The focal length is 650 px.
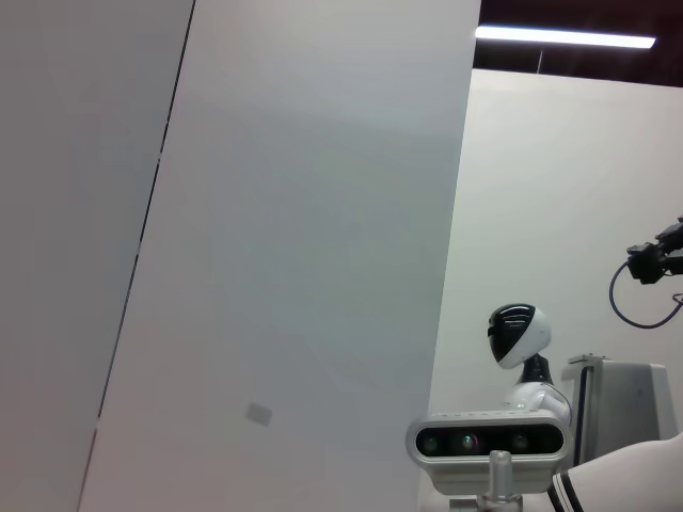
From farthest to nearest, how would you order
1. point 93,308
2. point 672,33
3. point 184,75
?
point 672,33 > point 184,75 > point 93,308

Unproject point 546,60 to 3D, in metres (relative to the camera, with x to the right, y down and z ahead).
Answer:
(1.218, -1.141, 3.755)

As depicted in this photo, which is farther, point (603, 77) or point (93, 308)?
point (603, 77)

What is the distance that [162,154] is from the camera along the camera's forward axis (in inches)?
34.09

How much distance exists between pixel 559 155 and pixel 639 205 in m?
0.392

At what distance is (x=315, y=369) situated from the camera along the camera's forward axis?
2.588 ft

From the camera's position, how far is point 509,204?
2836 mm

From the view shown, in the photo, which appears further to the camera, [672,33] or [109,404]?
[672,33]

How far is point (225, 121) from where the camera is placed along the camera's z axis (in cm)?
87.2

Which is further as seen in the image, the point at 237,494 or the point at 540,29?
the point at 540,29

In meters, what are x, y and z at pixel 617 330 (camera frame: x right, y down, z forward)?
(1.159, 0.291, 2.685)

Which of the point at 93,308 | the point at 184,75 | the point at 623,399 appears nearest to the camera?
the point at 93,308

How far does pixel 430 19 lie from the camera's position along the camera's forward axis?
0.878 metres

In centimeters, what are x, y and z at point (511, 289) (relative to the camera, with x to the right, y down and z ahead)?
(74.8, 12.9, 274.8)

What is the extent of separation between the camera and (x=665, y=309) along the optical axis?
266.8 centimetres

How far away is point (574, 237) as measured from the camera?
9.119ft

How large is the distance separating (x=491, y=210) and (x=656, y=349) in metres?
0.867

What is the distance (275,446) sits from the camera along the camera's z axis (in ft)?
2.541

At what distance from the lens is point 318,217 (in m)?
0.831

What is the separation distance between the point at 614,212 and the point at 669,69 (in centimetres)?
141.1

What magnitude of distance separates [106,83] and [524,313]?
1561mm

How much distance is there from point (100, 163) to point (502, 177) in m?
2.374

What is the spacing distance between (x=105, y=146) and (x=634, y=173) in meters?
2.607
